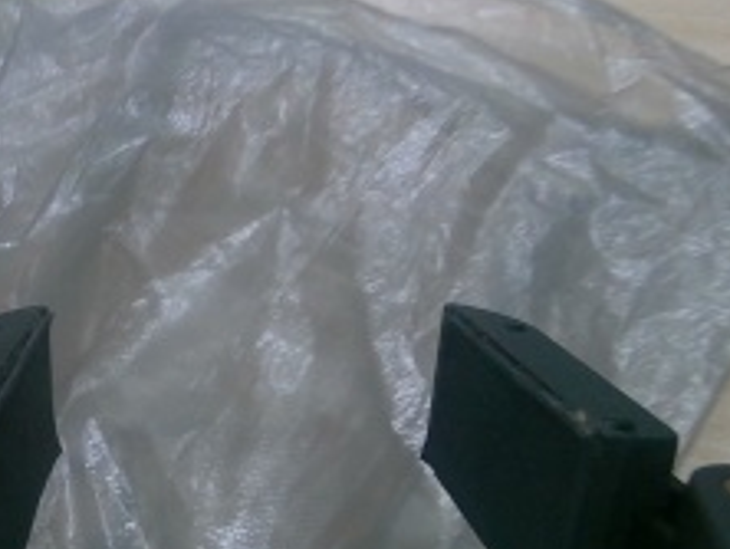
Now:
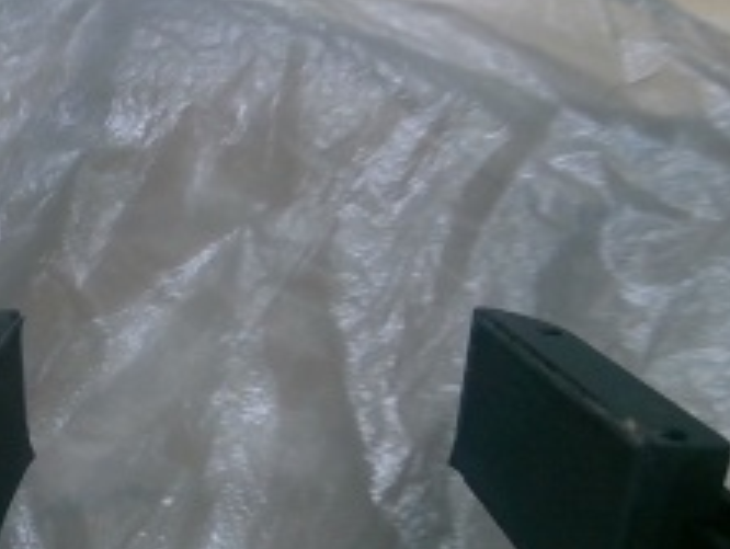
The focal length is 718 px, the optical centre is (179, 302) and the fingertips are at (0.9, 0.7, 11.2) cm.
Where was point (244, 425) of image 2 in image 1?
[283, 362]
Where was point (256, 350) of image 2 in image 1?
[292, 304]
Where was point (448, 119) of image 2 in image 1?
[458, 121]
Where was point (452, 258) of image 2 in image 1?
[460, 236]
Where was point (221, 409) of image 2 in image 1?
[264, 349]
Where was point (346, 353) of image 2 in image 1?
[370, 310]
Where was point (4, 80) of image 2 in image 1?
[76, 83]
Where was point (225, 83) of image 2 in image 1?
[268, 86]
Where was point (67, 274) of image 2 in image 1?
[132, 241]
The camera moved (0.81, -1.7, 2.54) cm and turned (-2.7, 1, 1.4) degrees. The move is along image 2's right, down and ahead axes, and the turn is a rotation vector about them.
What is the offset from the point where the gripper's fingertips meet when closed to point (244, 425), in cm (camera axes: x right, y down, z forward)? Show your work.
In image 1: (283, 362)
Lens distortion: small
Corrected for the turn = (283, 362) rotated by (2.7, -1, -1.4) degrees = (271, 326)
Disparity in y = 326 - 425 = -99 px
Pixels from centre = 326 - 302 = 24 px
Depth = (focal length × move down - pixels from centre × move ahead) / disparity = (718 × (-1.7) - 24 × 2.54) / (-99) = (-1220.6 - 60.96) / (-99) = -1281.56 / (-99) = 12.9 cm
Right of the camera = (x - centre x) × depth / focal length = (244 - 179) × 12.9 / 718 = 1.2 cm
Down from the camera = (y - centre y) × depth / focal length = (425 - 302) × 12.9 / 718 = 2.2 cm
Offset = (right, down, depth) - fingertips = (1.2, 2.2, 12.9) - (0.9, 0.7, 11.2) = (0.3, 1.5, 1.7) cm
If I closed now, would that point be between the fingertips? no
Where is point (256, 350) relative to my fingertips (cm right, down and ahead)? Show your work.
In image 1: (292, 304)
Lens distortion: small
Corrected for the turn = (292, 304) rotated by (2.7, -1, -1.4) degrees = (279, 268)
Disparity in y = 268 - 350 = -82 px
Pixels from centre = 268 - 302 = -34 px
Depth = (focal length × move down - pixels from centre × move ahead) / disparity = (718 × (-1.7) - (-34) × 2.54) / (-82) = (-1220.6 - (-86.36)) / (-82) = -1134.24 / (-82) = 13.8 cm
Right of the camera = (x - centre x) × depth / focal length = (256 - 179) × 13.8 / 718 = 1.5 cm
Down from the camera = (y - centre y) × depth / focal length = (350 - 302) × 13.8 / 718 = 0.9 cm
Offset = (right, down, depth) - fingertips = (1.5, 0.9, 13.8) - (0.9, 0.7, 11.2) = (0.6, 0.2, 2.6) cm
If I closed now, would that point be between the fingertips? no
